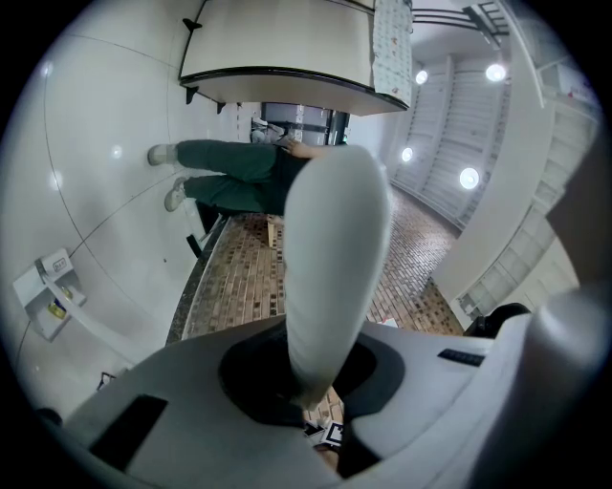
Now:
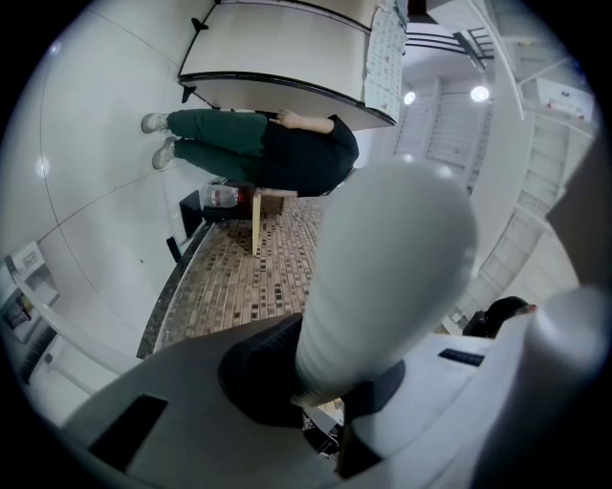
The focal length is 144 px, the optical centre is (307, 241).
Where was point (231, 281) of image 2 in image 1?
[250, 273]
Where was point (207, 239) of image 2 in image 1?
[225, 233]
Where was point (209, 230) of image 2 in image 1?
[226, 224]
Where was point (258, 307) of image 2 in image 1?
[276, 296]
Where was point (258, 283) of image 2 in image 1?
[276, 273]
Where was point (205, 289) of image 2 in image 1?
[226, 282]
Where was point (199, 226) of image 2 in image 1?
[216, 221]
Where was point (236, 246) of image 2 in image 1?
[253, 239]
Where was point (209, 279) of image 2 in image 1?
[230, 272]
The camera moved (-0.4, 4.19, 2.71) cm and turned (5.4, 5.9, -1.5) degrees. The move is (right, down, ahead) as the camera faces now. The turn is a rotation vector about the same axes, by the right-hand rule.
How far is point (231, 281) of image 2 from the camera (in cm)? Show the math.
In image 1: (250, 273)
Lens distortion: small
Corrected for the turn = (250, 273) rotated by (-5.4, -5.9, 1.5) degrees = (229, 288)
Shift in y = 288 - 281 = 7 px, too small to triangulate
Depth ~ 104.1 cm
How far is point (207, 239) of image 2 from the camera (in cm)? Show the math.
In image 1: (225, 233)
Lens distortion: too large to triangulate
Depth ~ 137.8 cm
